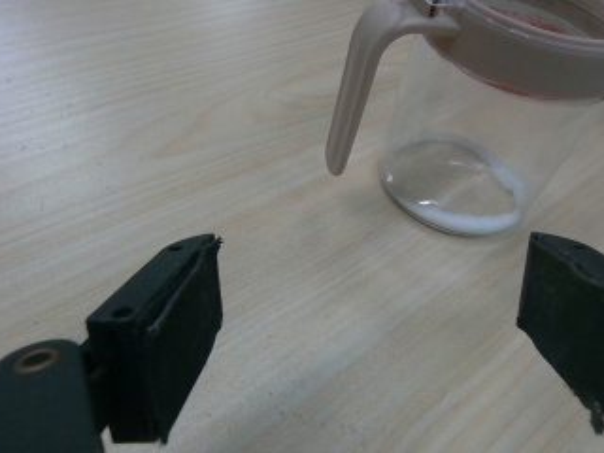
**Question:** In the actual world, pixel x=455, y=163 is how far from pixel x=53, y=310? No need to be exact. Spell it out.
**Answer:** six inches

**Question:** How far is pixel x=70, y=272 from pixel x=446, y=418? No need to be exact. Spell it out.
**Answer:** six inches

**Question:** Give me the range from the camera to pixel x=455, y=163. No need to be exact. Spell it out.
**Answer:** seven inches

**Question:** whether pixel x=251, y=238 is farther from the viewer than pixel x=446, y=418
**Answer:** yes

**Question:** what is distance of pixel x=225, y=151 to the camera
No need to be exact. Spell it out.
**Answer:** eight inches

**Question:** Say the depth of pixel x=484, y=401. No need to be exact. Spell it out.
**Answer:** five inches

